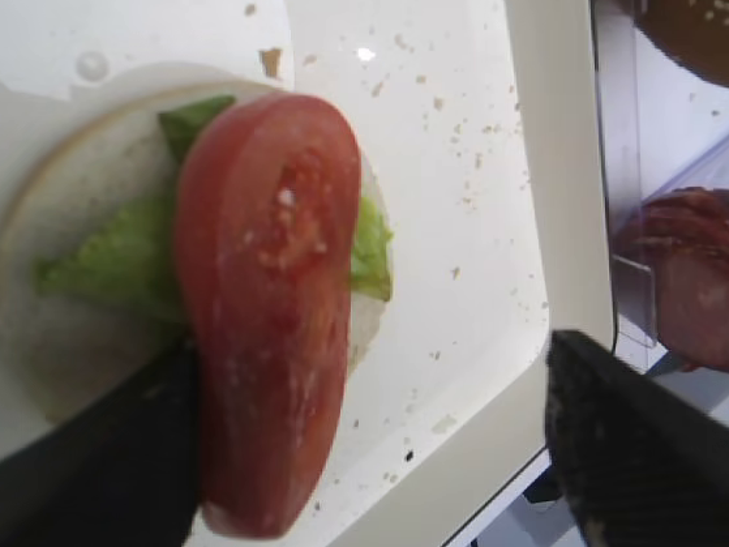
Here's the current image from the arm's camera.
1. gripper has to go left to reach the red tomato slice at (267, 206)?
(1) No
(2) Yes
2
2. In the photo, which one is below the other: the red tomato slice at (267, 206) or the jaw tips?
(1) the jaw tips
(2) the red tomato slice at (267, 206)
1
